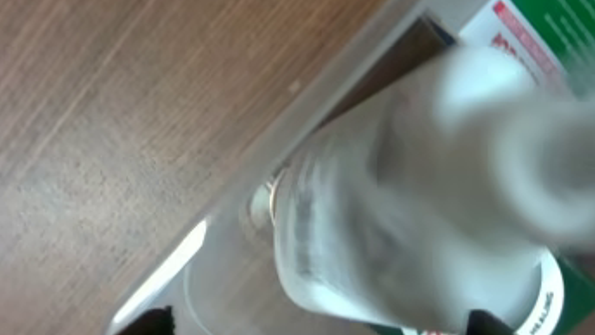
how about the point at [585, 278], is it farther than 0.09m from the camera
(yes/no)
yes
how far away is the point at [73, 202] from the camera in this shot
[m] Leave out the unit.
0.224
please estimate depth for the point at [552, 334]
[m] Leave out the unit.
0.191
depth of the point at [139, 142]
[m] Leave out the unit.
0.214
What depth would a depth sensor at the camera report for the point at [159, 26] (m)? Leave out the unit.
0.202
